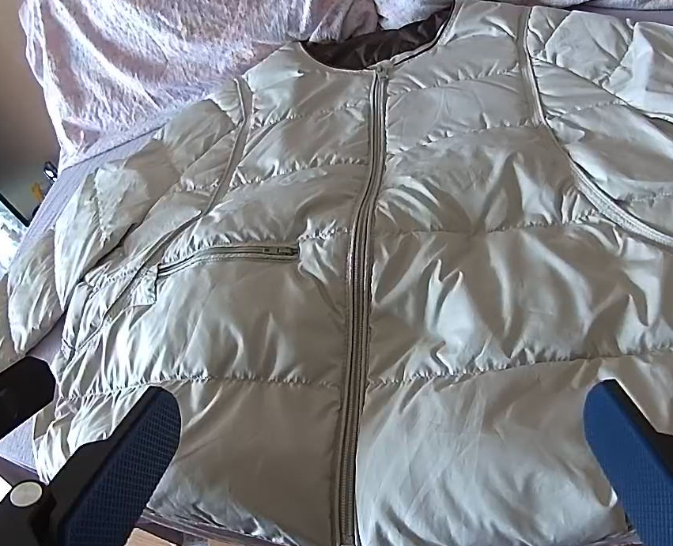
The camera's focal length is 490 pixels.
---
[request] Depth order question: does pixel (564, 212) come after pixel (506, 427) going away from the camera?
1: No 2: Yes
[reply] 2
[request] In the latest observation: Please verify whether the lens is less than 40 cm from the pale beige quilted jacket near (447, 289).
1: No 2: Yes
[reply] 2
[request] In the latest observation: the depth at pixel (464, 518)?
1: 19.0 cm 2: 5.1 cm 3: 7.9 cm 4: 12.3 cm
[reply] 1
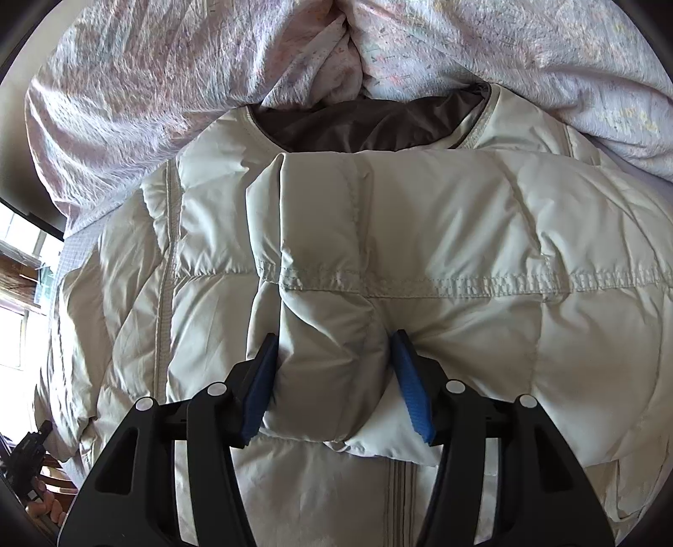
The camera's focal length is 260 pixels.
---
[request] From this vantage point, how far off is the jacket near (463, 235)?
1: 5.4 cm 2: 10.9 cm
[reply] 2
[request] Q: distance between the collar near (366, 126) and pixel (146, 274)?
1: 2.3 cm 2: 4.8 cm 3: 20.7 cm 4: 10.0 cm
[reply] 3
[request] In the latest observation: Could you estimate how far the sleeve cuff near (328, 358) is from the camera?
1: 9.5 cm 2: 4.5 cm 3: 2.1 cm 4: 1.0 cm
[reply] 1
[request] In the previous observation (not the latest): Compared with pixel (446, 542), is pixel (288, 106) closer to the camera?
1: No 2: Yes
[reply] 1
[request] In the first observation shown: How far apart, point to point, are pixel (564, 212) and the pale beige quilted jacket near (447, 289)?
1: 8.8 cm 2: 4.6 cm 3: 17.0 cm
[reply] 1
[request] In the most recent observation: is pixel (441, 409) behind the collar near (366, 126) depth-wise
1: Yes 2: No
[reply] 2
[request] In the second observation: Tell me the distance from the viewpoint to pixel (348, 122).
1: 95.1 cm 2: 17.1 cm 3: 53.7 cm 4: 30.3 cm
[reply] 2
